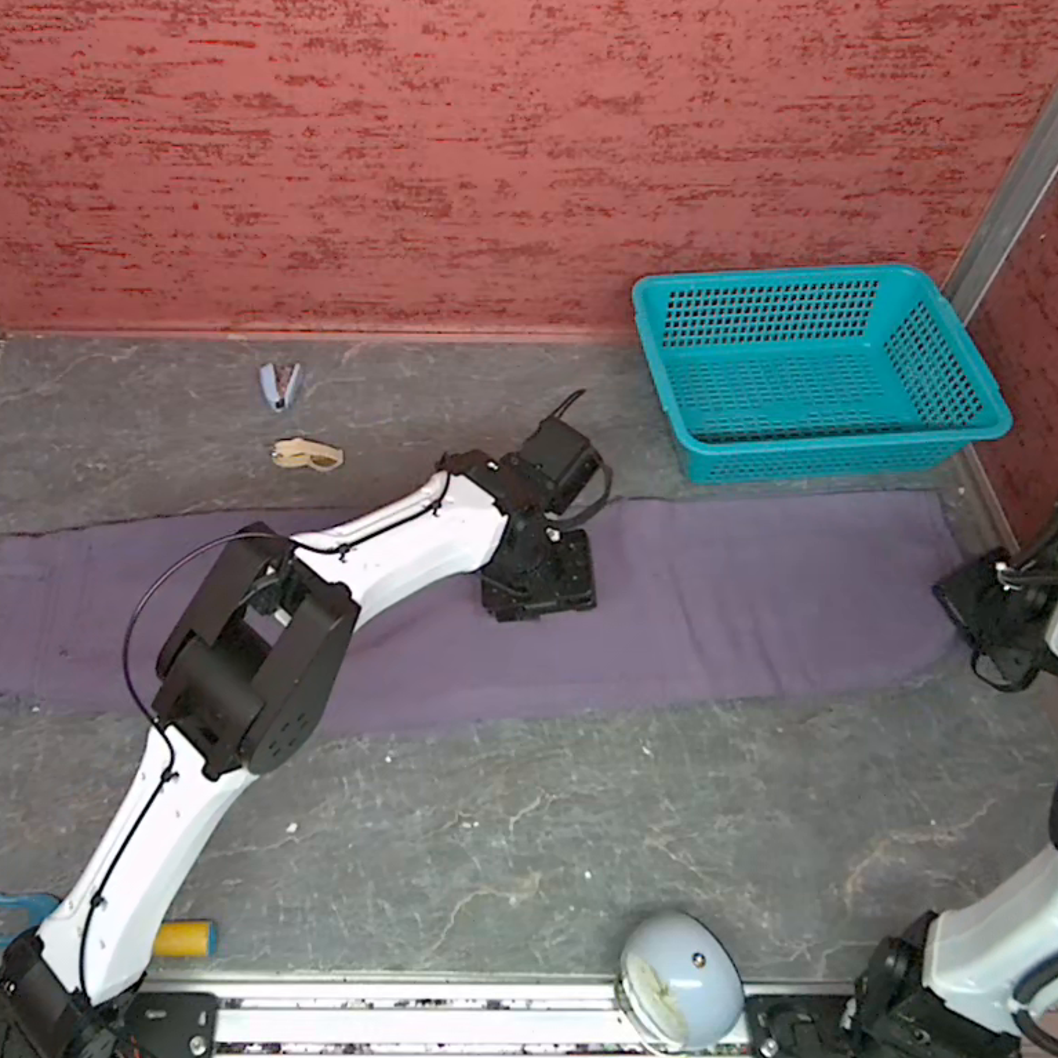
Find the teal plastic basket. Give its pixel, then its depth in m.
(815, 367), 1.214 m
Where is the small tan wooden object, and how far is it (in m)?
(295, 451), 1.104 m
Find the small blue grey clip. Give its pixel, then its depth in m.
(276, 381), 1.171 m
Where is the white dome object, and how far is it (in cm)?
(676, 971), 71.6 cm
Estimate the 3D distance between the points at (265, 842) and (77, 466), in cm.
47.4
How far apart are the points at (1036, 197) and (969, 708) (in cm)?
55.2
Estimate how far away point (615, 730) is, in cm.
92.3
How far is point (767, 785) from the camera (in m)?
0.89
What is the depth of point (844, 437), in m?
1.00
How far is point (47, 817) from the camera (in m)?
0.87
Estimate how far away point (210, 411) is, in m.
1.18
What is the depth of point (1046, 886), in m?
0.55
